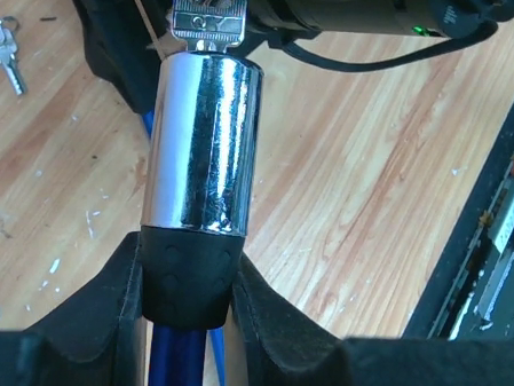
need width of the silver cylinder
0.9 inches
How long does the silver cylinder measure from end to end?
1.5 inches
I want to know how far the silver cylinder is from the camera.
4.1 inches
